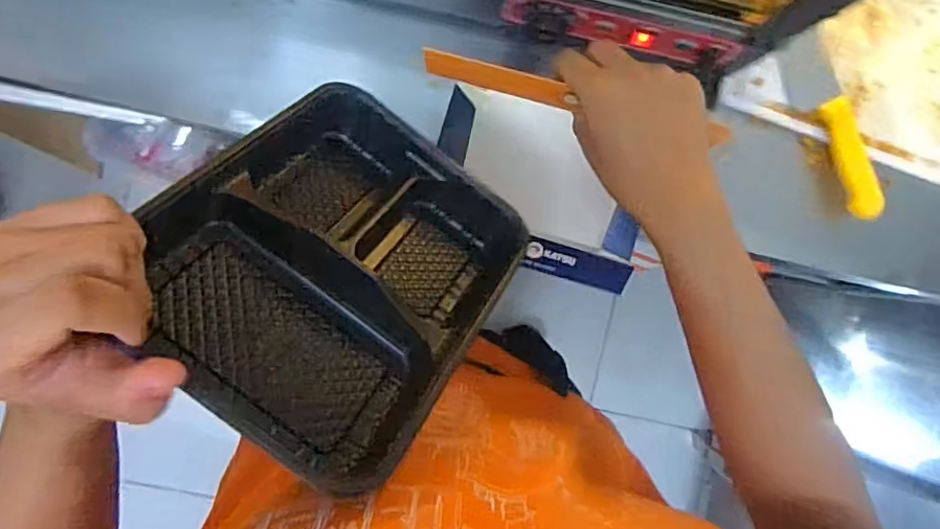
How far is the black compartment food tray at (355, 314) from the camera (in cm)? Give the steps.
Edges: (136, 210), (422, 426)
Actual span ~ 20.1 cm
Span in the image = sqrt((422 - 136)**2 + (426 - 210)**2) = 358 px
Focal length ~ 610 px
Depth = focal length * actual span / span in the image = 610 * 20.1 / 358 = 34.2 cm
